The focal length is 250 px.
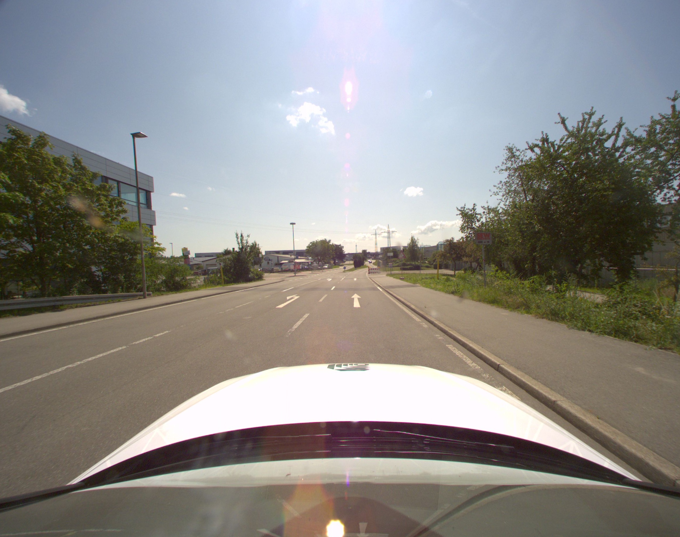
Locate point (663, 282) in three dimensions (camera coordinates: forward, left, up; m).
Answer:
(12.21, -15.30, -0.74)

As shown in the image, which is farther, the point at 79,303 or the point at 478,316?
the point at 79,303

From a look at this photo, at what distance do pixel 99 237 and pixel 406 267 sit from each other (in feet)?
174

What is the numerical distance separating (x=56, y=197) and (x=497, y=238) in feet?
68.1

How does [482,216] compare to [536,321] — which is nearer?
[536,321]

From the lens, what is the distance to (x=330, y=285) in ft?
70.2

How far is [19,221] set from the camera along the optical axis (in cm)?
893

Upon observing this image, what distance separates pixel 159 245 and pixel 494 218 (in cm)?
2061

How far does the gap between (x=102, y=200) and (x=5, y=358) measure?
10.2 meters

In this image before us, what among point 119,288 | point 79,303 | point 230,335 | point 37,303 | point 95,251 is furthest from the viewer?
point 95,251

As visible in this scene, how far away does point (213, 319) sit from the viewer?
797 centimetres

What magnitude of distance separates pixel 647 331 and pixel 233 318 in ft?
30.4

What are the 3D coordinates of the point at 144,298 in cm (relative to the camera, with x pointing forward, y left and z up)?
(1292, 1018, -160)

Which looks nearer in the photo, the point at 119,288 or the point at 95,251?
the point at 119,288

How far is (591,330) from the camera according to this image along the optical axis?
4.98m

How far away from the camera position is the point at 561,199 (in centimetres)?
950

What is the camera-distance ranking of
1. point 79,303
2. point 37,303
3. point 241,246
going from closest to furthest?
point 37,303
point 79,303
point 241,246

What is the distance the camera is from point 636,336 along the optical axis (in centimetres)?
443

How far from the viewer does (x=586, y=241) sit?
8514 millimetres

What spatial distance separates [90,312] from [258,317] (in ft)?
21.8

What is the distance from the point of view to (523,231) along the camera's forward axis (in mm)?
9586

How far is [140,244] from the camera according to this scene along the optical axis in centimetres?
1515

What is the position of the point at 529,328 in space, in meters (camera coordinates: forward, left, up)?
(5.43, -3.94, -1.29)
